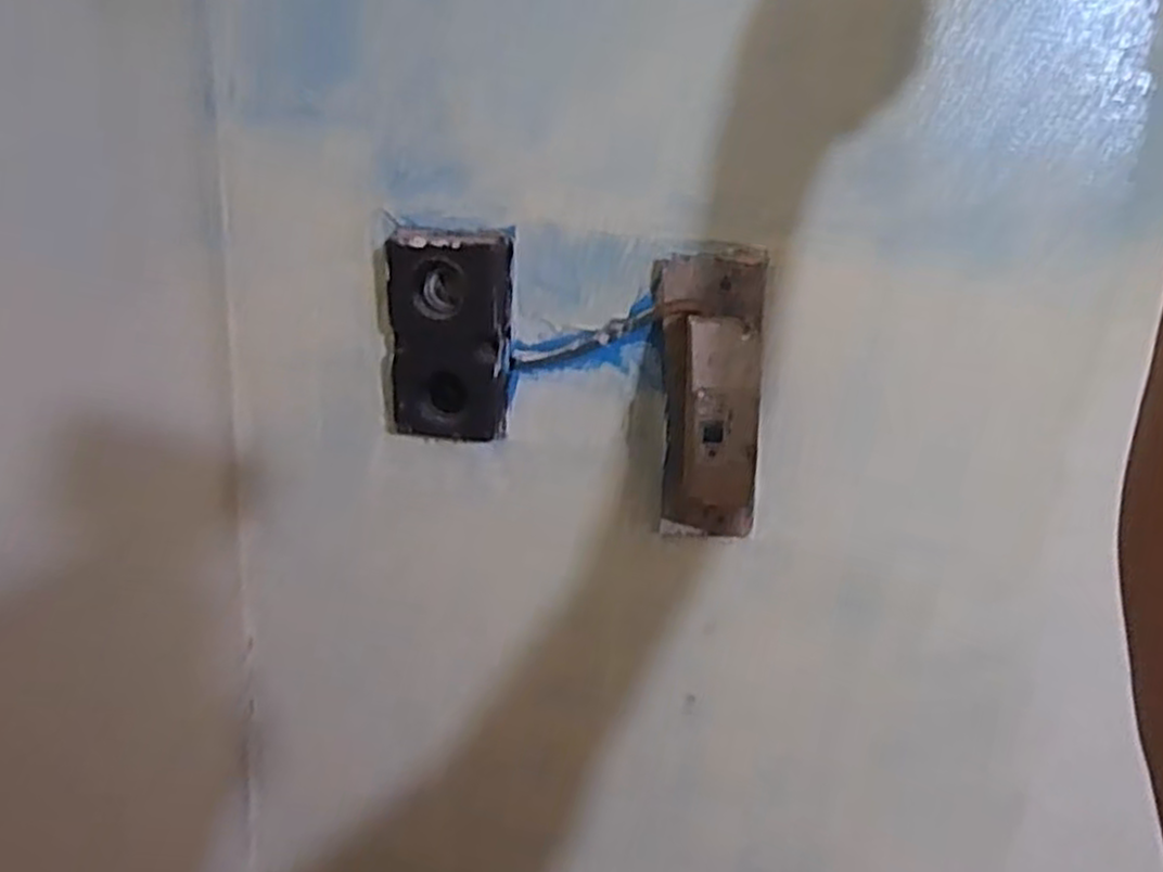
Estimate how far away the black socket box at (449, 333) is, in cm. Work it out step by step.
Edges: (448, 229), (442, 438)
Physical size ≈ 14.1 cm
Size in the image = √((448 - 442)² + (438 - 229)²) = 209 px
Focal length ≈ 840 px
Depth = focal length × physical size / size in the image = 840 × 14.1 / 209 = 56.7 cm
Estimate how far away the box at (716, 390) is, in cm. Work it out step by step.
Edges: (711, 249), (711, 535)
Physical size ≈ 18.0 cm
Size in the image = 535 - 249 = 286 px
Depth = focal length × physical size / size in the image = 840 × 18.0 / 286 = 52.9 cm
